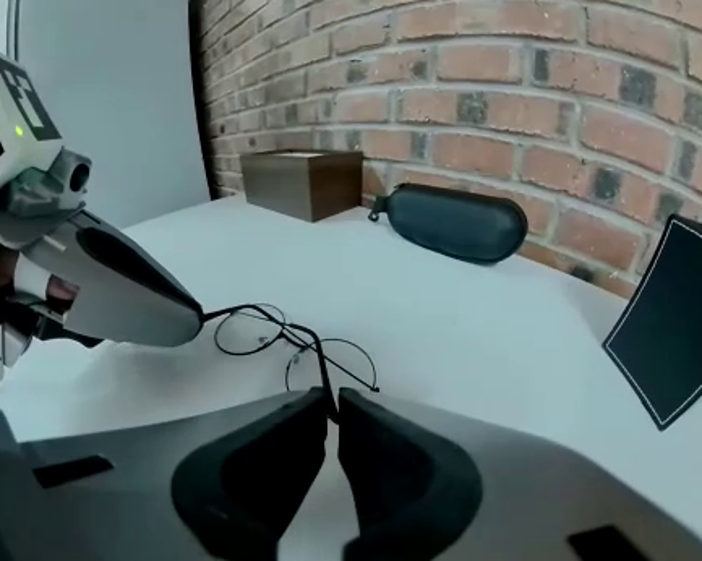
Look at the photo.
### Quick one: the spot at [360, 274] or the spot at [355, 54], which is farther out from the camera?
spot at [355, 54]

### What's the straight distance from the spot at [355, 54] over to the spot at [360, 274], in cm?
35.5

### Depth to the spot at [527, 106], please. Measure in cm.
21.3

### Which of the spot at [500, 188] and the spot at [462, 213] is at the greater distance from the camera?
spot at [500, 188]

